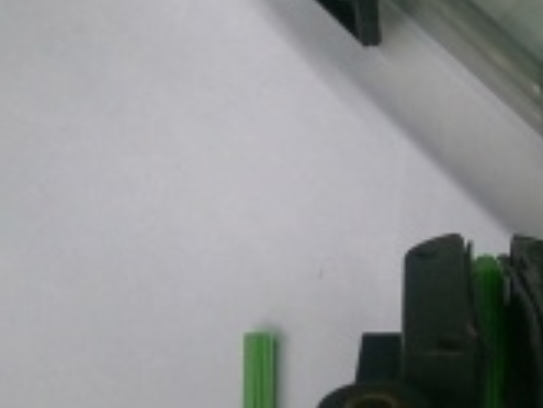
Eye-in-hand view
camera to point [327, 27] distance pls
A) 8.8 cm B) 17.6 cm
B
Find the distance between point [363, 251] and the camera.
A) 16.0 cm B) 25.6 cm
A
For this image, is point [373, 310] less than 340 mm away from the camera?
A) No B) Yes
B
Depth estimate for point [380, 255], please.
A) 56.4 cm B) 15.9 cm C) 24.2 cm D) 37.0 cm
B
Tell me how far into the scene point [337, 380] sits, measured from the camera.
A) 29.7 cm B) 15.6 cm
B
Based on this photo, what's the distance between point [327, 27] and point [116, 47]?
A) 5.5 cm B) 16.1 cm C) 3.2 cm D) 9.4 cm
A
